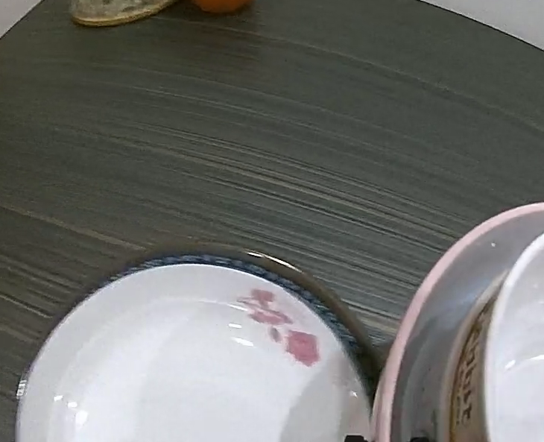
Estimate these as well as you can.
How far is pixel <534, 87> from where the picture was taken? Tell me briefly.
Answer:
0.37 metres.
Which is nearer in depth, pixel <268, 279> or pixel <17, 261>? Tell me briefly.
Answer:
That's pixel <268, 279>.
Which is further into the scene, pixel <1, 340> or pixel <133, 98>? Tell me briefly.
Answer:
Pixel <133, 98> is the farther one.
